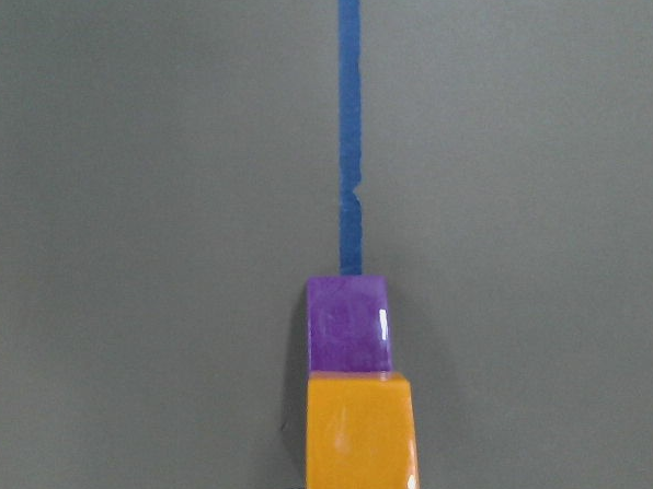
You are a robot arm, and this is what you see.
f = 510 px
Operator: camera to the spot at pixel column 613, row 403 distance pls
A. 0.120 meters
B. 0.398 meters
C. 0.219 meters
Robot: C.
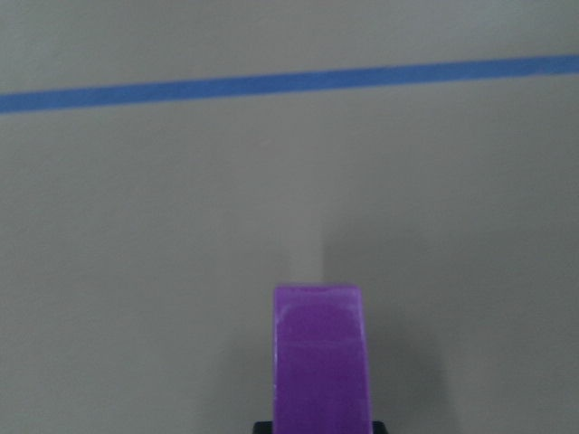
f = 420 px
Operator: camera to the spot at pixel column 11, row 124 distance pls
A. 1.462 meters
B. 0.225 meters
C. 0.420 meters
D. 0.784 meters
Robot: B.
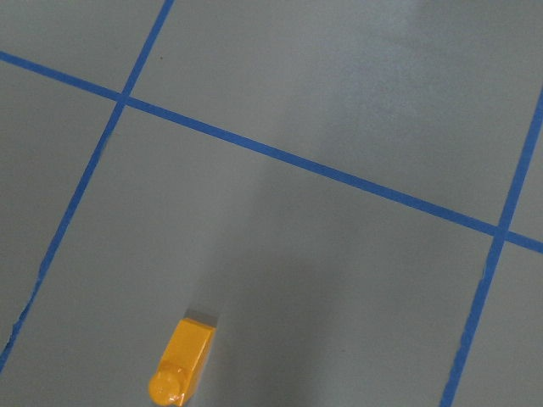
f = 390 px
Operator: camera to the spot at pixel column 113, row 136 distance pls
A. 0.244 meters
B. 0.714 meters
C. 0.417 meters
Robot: C.
